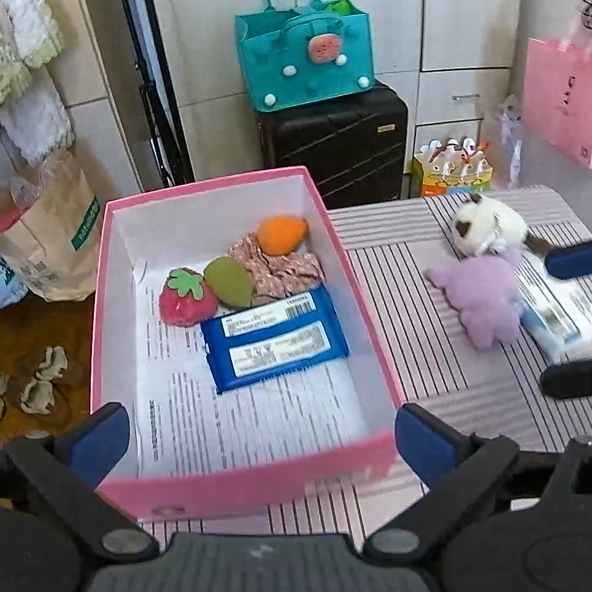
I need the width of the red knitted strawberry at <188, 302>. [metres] My estimate is 0.058 meters.
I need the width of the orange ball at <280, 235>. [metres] My estimate is 0.050 meters.
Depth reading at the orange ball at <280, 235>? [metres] Looks like 0.475 meters.
